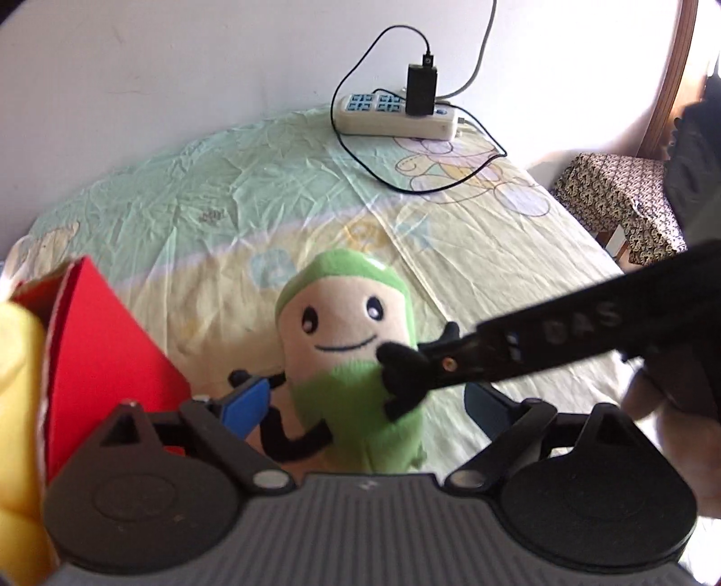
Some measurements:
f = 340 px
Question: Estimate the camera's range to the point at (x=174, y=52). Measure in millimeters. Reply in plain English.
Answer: About 315 mm from the camera.

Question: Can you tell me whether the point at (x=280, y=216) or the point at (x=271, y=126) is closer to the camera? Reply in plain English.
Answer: Looks like the point at (x=280, y=216).

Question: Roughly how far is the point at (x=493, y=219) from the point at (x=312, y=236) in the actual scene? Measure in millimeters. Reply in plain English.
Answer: I'd say 174 mm.

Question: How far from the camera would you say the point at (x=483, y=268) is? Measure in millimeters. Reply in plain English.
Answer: Around 269 mm.

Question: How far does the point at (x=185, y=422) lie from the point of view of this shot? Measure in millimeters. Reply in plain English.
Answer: It's about 81 mm away.

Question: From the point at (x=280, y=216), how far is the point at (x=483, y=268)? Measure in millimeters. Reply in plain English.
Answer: I get 193 mm.

